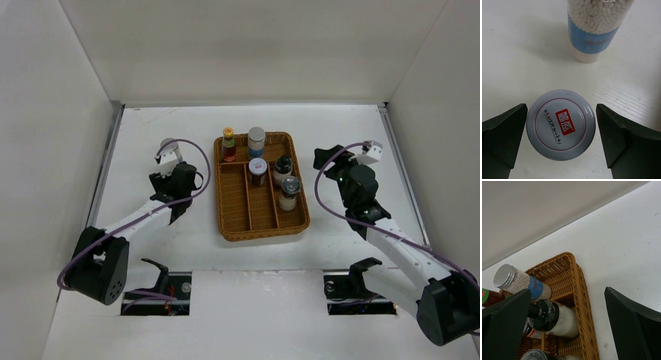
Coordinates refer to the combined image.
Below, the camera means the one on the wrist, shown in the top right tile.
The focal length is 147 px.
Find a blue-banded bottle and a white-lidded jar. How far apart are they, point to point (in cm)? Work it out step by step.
Blue-banded bottle: pixel (596, 30), depth ≈ 13.8 cm
White-lidded jar: pixel (560, 128), depth ≈ 12.4 cm
Gap across the image ≈ 9.5 cm
Depth gap = 13.8 − 12.4 = 1.4 cm
Distance = √(gap across the image² + depth gap²) = √(9.5² + 1.4²) = 9.6 cm
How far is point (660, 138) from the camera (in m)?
0.06
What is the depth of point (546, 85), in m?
0.23
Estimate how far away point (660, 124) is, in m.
0.21
